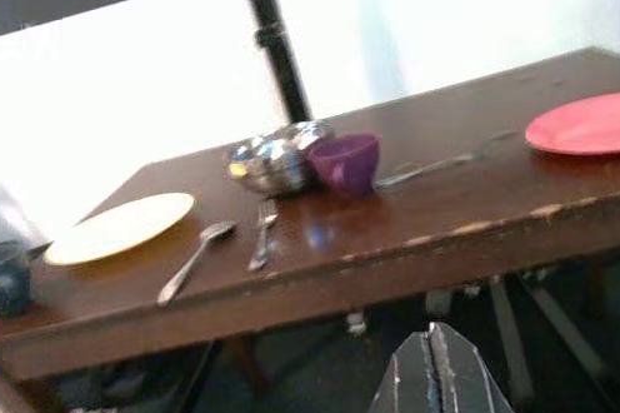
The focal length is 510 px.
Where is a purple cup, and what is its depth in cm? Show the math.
Location: (345, 163)
Edge pixels: (315, 172), (378, 162)
Span in the image = √((378 - 315)² + (172 - 162)²) = 64 px
Real span ≈ 8.3 cm
Distance = focal length · real span / span in the image = 510 · 8.3 / 64 = 66.1 cm
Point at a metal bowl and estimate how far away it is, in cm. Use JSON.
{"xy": [273, 163], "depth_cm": 68.5}
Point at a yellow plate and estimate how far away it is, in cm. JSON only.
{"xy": [119, 227], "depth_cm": 74.6}
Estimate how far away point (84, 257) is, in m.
0.667
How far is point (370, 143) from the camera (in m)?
0.618
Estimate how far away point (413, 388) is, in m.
0.086
